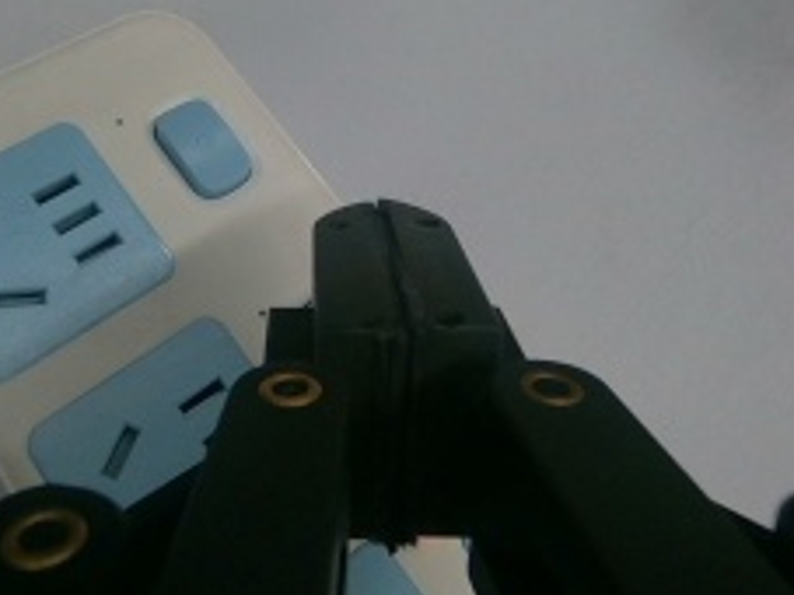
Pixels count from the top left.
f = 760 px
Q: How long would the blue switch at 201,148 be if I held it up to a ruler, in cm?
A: It's 1.8cm long.
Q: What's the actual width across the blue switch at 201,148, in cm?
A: Around 1.2cm across.
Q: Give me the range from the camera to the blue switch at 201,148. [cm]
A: The camera is 13.2cm from the blue switch at 201,148.
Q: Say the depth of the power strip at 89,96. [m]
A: About 0.133m.
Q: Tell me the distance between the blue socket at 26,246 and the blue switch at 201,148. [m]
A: Around 0.033m.
